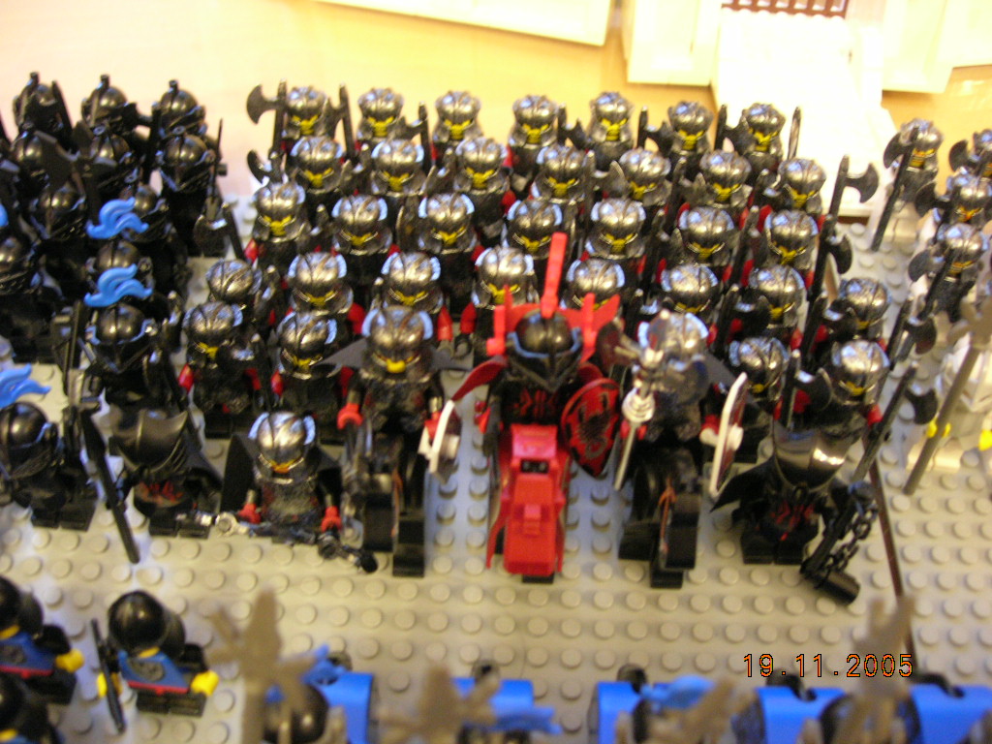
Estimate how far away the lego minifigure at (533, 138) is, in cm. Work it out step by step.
Edges: (538, 95), (524, 196)
True size ≈ 3.2 cm
Apparent size = √((538 − 524)² + (196 − 95)²) = 102 px
Focal length ≈ 1090 px
Depth = focal length × true size ÷ apparent size = 1090 × 3.2 ÷ 102 = 34.2 cm
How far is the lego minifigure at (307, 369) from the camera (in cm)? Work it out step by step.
Edges: (322, 314), (322, 440)
True size ≈ 3.3 cm
Apparent size = 440 − 314 = 126 px
Depth = focal length × true size ÷ apparent size = 1090 × 3.3 ÷ 126 = 28.5 cm
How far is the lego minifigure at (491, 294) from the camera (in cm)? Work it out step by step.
Edges: (504, 246), (474, 365)
True size ≈ 3.4 cm
Apparent size = √((504 − 474)² + (365 − 246)²) = 123 px
Depth = focal length × true size ÷ apparent size = 1090 × 3.4 ÷ 123 = 30.1 cm
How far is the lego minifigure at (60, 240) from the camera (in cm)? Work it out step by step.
Edges: (54, 184), (76, 299)
True size ≈ 3.3 cm
Apparent size = √((76 − 54)² + (299 − 184)²) = 117 px
Depth = focal length × true size ÷ apparent size = 1090 × 3.3 ÷ 117 = 30.7 cm
